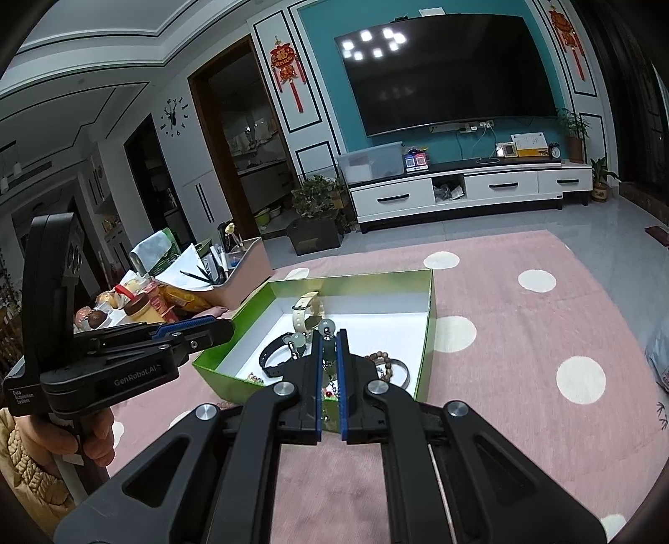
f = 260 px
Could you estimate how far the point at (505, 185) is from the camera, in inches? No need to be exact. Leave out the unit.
57
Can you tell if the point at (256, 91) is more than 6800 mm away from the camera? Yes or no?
No
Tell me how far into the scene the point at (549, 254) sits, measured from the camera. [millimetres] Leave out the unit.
357
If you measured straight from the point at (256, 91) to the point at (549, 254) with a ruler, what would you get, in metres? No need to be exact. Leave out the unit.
4.31
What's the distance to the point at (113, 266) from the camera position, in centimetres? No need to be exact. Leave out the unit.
329
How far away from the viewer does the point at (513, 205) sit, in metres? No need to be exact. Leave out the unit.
1.51
